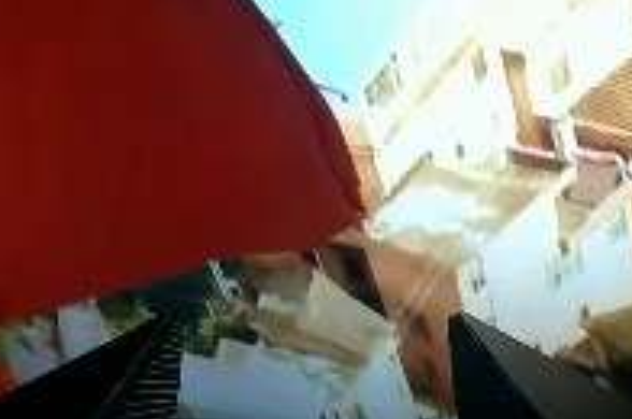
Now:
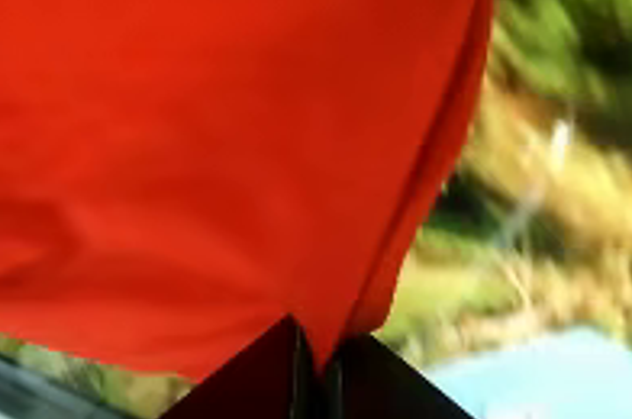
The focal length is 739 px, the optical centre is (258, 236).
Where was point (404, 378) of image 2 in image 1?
on the gripper
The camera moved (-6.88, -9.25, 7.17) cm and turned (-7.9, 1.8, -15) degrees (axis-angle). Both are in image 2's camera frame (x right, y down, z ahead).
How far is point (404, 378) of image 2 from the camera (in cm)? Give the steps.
Same point in image 1: it moves with the camera, so can't triangulate
Depth ≈ 13.3 cm
